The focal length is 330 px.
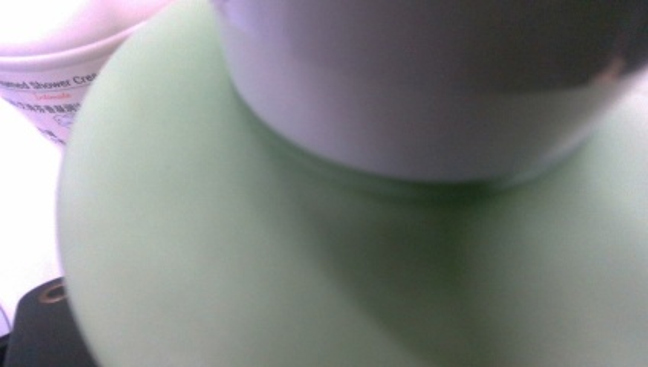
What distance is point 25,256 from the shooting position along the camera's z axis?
216mm

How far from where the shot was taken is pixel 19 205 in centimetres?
23.5

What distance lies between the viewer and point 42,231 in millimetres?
225

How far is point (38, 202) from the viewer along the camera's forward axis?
23.7cm

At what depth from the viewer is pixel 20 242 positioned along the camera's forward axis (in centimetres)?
22.1

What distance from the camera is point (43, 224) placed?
8.98 inches

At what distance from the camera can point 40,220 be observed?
22.9 centimetres
